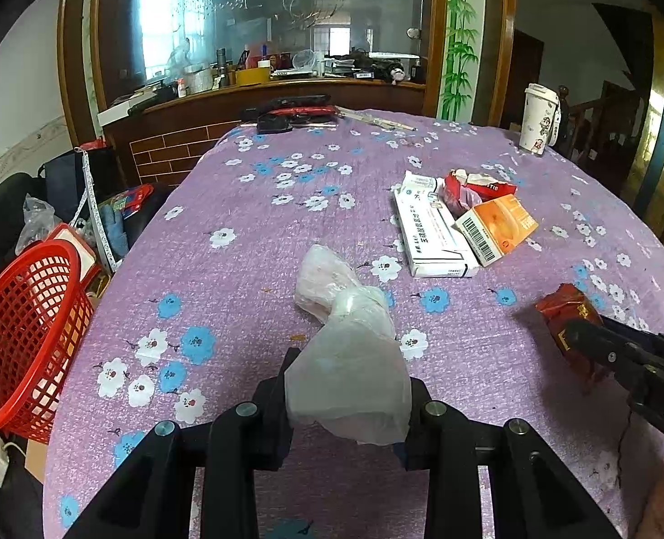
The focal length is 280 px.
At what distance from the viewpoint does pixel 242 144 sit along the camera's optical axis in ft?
1.361

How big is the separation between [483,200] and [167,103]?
0.969 meters

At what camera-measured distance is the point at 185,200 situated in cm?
28.2

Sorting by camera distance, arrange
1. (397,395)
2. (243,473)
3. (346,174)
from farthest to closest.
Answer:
(346,174) > (397,395) > (243,473)

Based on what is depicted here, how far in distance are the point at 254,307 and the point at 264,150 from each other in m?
0.307

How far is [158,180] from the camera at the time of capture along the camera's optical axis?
2.962 ft

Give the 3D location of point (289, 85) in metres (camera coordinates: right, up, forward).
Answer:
(-0.129, 0.540, 0.683)

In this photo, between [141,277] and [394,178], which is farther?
[394,178]

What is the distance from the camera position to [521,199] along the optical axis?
1.020 ft

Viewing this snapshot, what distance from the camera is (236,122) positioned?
2.453 feet

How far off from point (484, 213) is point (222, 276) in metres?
0.209

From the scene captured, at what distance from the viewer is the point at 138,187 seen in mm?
817

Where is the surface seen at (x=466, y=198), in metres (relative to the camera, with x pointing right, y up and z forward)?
(0.126, 0.068, 0.236)

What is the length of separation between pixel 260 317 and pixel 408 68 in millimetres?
919

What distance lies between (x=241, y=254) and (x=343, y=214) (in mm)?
100

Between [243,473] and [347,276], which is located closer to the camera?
[243,473]

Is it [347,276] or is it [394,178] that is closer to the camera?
[347,276]

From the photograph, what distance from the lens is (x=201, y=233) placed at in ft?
0.765

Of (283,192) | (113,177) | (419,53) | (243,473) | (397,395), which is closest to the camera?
(243,473)

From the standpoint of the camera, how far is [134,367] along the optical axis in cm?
13.1

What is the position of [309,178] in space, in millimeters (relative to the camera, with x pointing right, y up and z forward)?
(-27, 107, 316)

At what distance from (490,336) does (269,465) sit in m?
0.150

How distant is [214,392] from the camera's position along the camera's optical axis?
0.128 metres
